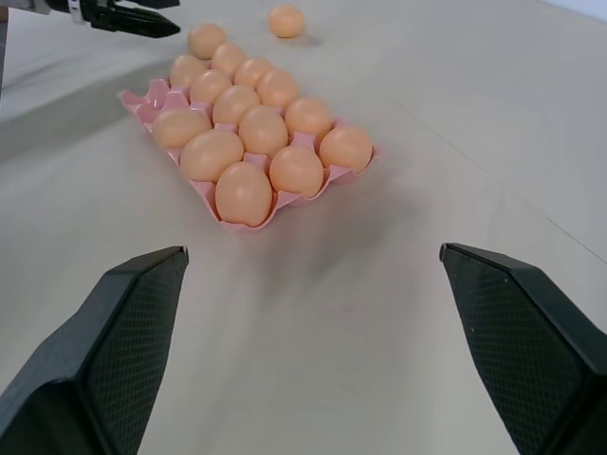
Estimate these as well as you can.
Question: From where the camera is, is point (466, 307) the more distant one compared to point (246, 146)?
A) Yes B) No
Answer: B

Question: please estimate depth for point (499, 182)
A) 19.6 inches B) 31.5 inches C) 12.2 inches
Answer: C

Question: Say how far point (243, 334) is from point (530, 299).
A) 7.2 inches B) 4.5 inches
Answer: A

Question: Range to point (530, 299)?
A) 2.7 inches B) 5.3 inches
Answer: A

